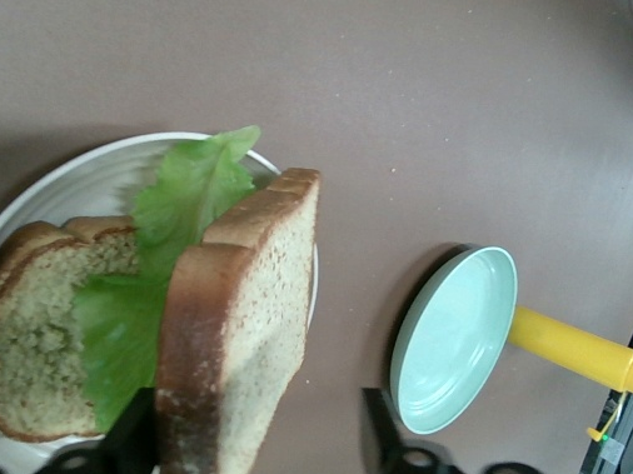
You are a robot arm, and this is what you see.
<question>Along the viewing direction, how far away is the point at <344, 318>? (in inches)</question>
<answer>15.5</answer>
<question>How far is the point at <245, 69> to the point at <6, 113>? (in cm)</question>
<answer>12.1</answer>
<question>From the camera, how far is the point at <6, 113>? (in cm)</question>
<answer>19.1</answer>
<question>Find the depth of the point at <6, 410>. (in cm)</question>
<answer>20.3</answer>
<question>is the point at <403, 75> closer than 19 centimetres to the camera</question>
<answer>No</answer>
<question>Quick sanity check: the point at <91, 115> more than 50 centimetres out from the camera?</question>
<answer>No</answer>
